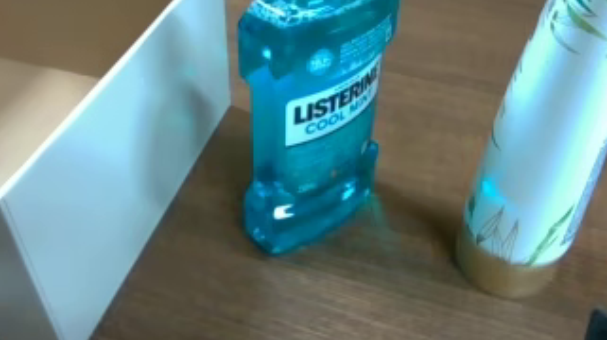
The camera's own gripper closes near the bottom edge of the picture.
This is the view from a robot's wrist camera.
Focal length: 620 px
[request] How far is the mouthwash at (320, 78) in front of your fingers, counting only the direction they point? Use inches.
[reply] 6.1 in from the fingertips.
